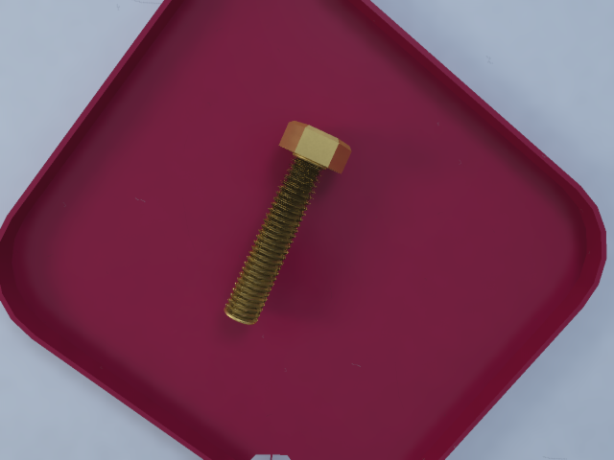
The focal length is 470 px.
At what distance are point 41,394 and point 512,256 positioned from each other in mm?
232

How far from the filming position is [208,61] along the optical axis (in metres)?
0.20

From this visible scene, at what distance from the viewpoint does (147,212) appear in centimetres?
21.0

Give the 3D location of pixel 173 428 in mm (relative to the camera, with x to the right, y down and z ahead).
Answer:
(-62, 92, 217)

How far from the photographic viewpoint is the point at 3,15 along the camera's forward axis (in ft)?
0.66

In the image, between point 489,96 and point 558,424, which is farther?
point 558,424

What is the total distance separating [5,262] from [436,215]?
0.635ft

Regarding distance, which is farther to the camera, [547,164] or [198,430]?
[198,430]

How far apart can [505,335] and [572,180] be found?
7.7 cm

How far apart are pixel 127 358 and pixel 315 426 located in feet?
0.31

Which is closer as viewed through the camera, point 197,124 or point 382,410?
point 197,124

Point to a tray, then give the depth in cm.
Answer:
[366,270], 21.7 cm

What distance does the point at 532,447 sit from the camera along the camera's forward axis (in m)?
0.23

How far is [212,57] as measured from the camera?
20.1 centimetres

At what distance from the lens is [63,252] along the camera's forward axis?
212mm

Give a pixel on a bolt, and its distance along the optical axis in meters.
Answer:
(284,217), 0.193 meters

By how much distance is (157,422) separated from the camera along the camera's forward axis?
21.4 centimetres

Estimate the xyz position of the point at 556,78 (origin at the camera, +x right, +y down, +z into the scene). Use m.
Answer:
(0.111, -0.068, 0.209)

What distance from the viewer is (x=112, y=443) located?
0.752 feet
